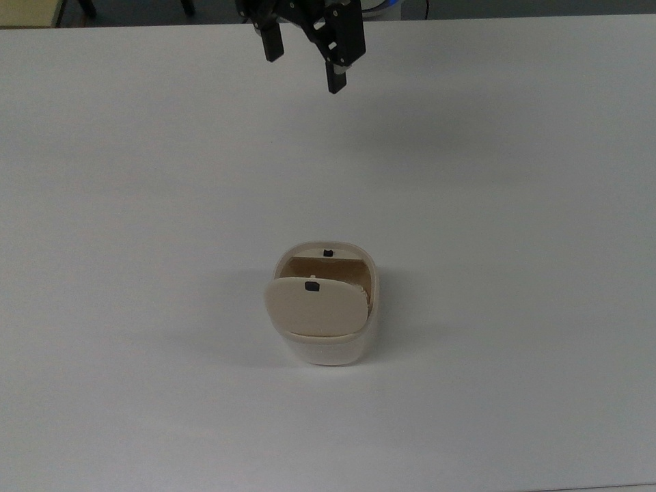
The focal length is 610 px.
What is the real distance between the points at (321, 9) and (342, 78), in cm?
7.6
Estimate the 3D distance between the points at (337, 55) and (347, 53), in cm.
2.0
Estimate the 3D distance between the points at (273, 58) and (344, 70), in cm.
9.6
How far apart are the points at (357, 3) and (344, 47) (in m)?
0.04
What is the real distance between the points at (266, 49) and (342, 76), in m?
0.10
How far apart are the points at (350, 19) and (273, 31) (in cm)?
12.3
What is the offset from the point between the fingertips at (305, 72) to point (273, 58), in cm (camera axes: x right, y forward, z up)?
-3.5, 0.9, 1.7
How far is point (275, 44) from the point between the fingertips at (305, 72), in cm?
4.3
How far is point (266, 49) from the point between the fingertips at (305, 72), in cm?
4.5
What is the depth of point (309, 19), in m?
0.56
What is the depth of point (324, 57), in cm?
58.7
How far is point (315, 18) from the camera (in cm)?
56.4
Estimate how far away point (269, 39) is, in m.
0.63
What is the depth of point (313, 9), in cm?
55.5
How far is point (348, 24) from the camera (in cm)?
54.7
